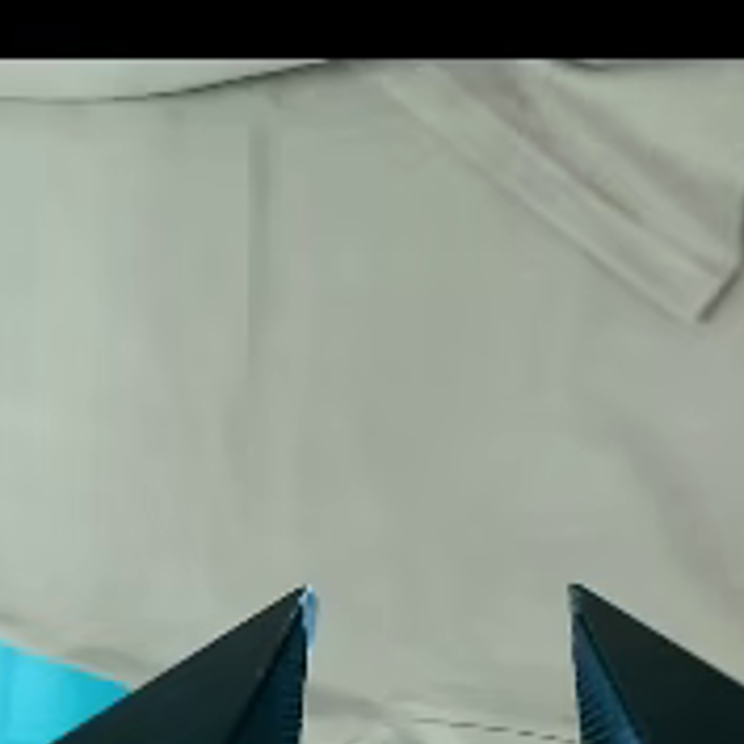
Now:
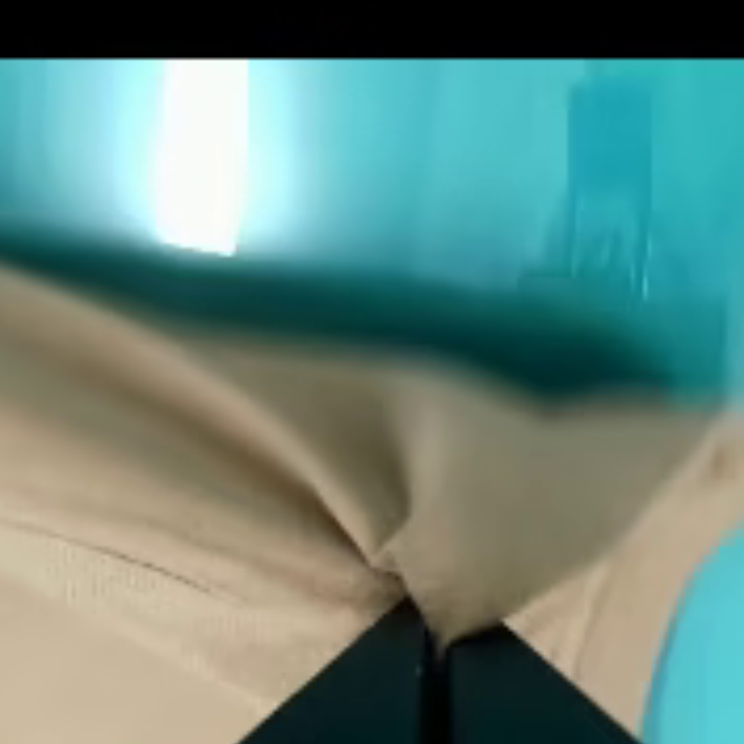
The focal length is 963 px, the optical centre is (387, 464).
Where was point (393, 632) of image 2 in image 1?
on the gripper
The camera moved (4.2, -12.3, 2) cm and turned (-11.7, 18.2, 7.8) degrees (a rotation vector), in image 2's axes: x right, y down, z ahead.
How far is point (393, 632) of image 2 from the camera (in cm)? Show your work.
Match in image 1: it moves with the camera, so can't triangulate
Depth by eye ≈ 14.4 cm
